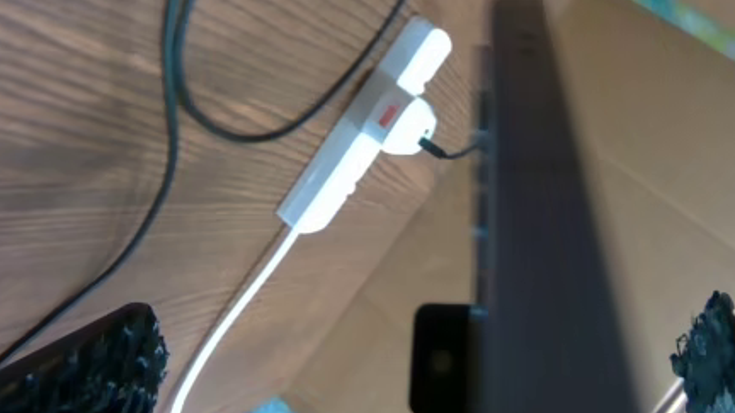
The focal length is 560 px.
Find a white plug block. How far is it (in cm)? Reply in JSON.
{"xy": [387, 121], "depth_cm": 42.6}
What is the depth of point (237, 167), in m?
0.375
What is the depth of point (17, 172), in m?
0.239
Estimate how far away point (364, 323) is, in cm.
82.7
